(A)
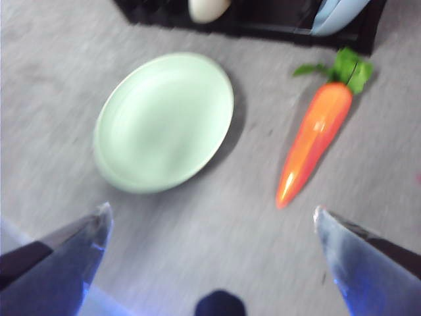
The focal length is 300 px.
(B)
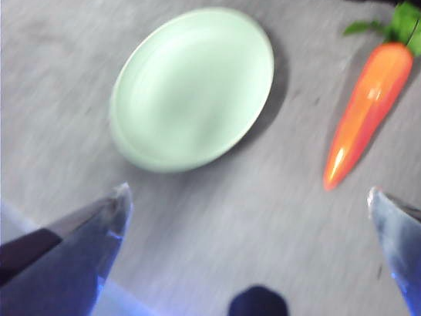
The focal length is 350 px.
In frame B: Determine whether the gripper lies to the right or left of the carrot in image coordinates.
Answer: left
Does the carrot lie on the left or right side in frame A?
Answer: right
